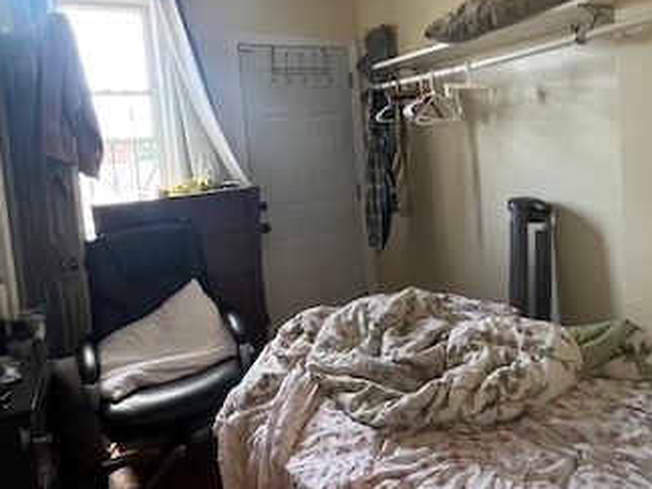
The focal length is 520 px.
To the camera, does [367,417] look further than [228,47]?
No

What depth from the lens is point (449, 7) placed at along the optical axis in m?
2.71

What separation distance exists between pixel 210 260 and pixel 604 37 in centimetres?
232

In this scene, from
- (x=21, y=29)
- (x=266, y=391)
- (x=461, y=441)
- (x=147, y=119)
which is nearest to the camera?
(x=461, y=441)

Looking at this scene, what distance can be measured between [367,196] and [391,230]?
39 cm

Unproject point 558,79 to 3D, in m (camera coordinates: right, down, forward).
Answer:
(1.05, -0.74, 2.13)

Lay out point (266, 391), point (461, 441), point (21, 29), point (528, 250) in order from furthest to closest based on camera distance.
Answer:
point (21, 29) > point (528, 250) > point (266, 391) > point (461, 441)

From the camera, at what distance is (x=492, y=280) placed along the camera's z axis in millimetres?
2804

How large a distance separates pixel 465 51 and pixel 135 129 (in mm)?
2048

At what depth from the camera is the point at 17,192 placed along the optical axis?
2.70 metres

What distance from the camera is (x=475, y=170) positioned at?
2758mm

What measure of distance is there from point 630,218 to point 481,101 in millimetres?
1102

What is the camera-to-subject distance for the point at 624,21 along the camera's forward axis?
158 cm

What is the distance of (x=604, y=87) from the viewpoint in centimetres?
191

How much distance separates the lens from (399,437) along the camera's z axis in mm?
1373

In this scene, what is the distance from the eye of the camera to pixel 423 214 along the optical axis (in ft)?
10.7

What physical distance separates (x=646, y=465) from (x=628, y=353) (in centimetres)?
48

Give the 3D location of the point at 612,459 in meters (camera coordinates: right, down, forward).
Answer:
(0.67, 0.49, 1.18)

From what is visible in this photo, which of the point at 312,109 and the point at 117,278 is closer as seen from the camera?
the point at 117,278

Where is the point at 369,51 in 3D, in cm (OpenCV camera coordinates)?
(30, -130, 334)

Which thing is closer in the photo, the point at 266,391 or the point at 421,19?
the point at 266,391

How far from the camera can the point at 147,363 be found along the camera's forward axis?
8.24ft

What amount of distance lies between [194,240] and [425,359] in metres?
1.73
